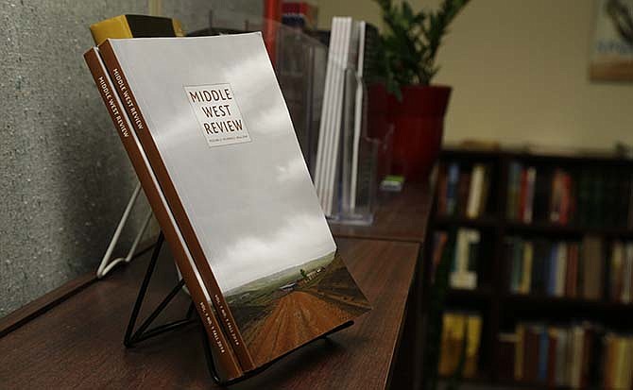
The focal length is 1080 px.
farther one between the magazine cover at <236, 186> and the terracotta flower pot	the terracotta flower pot
the magazine cover at <236, 186> max extent	21.4 centimeters
distance between the terracotta flower pot at <418, 129> and the magazine cover at <236, 186>	91.0 centimeters
